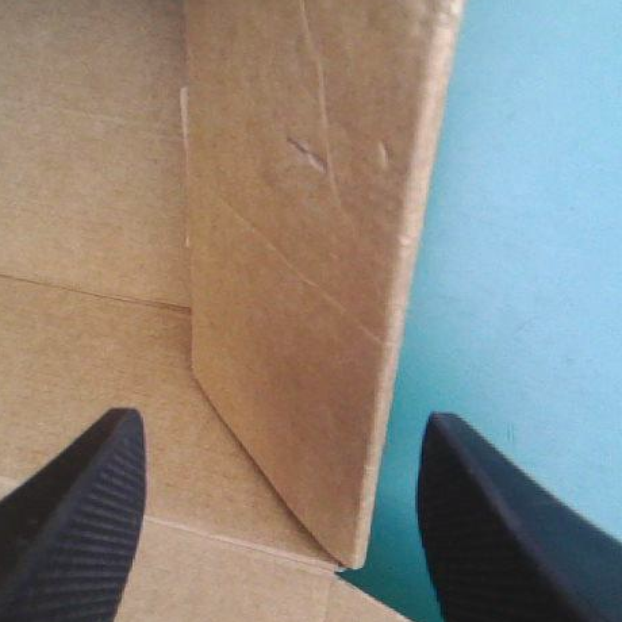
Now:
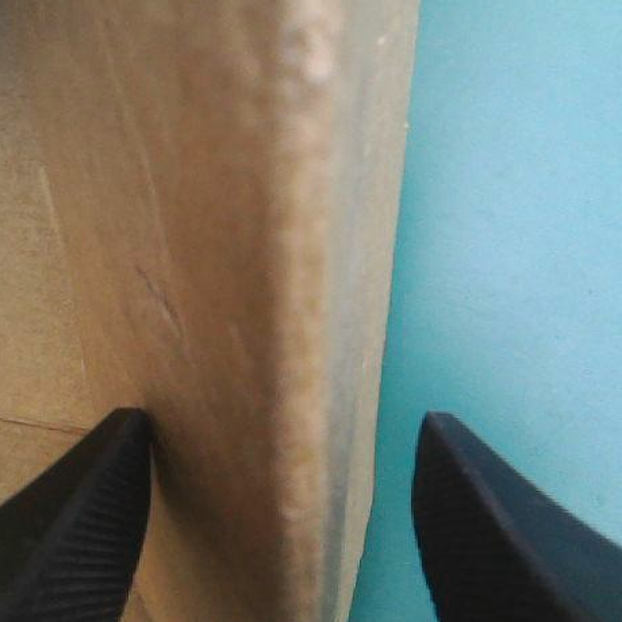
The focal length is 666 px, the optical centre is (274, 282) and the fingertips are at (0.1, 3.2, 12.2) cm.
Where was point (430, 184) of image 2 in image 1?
[459, 125]
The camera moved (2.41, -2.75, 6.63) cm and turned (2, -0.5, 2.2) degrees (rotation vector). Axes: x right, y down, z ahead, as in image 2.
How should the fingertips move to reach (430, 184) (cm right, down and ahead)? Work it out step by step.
Same point in image 1: (459, 125)
Lens distortion: small
Corrected for the turn = (459, 125) rotated by (-2, 0.5, -2.2) degrees = (458, 142)
Disparity in y = 142 − 184 = -42 px
Pixels from centre = 142 − 282 = -140 px
Depth = (focal length × move down − pixels from centre × move ahead) / disparity = (666 × (-2.75) − (-140) × 6.63) / (-42) = (-1831.5 − (-928.2)) / (-42) = -903.3 / (-42) = 21.5 cm
Right of the camera = (x − centre x) × depth / focal length = (430 − 274) × 21.5 / 666 = 5.0 cm
Down from the camera = (y − centre y) × depth / focal length = (184 − 282) × 21.5 / 666 = -3.2 cm
From the fingertips = (right, down, depth) − fingertips = (5.0, -3.2, 21.5) − (0.1, 3.2, 12.2) = (4.9, -6.4, 9.3) cm
Would the fingertips close on that exact spot? no
